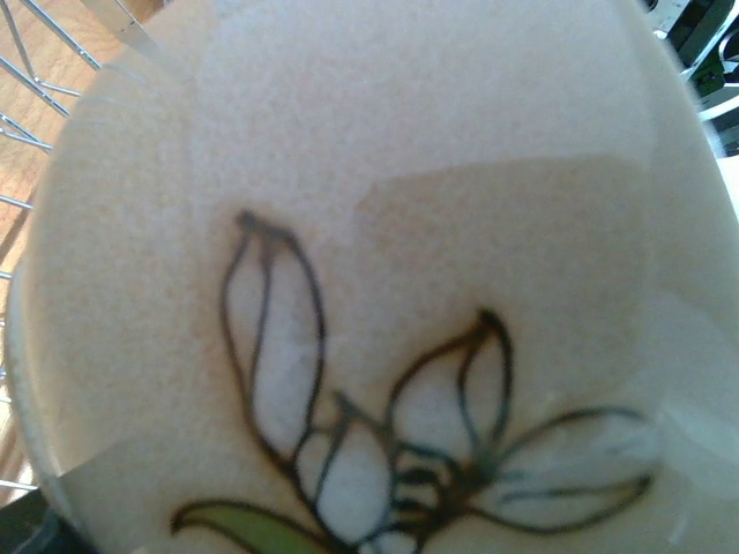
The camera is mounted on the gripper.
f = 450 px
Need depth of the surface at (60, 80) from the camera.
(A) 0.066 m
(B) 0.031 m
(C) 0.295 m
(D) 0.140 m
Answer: (C) 0.295 m
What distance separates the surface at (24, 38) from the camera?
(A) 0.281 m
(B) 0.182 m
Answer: (A) 0.281 m
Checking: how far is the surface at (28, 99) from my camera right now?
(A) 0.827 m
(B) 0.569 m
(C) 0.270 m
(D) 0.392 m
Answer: (C) 0.270 m
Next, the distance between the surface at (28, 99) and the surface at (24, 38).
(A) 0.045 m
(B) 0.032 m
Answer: (A) 0.045 m
